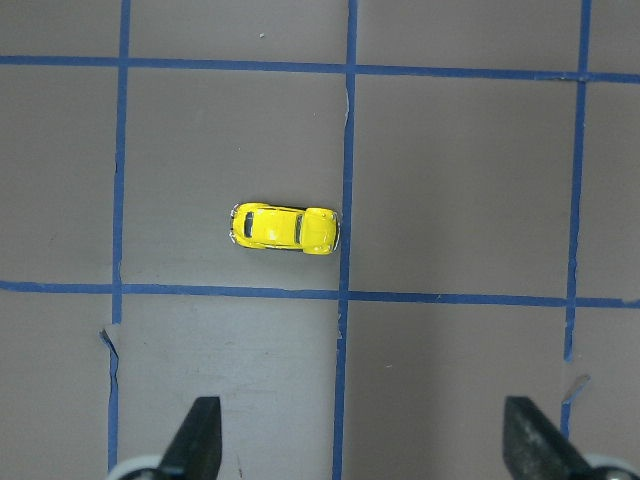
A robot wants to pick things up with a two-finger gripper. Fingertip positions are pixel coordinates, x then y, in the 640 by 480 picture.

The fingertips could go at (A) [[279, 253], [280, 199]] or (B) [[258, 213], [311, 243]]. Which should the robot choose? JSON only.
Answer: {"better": "A", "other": "too_narrow"}

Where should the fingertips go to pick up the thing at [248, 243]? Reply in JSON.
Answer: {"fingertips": [[282, 258], [287, 198]]}

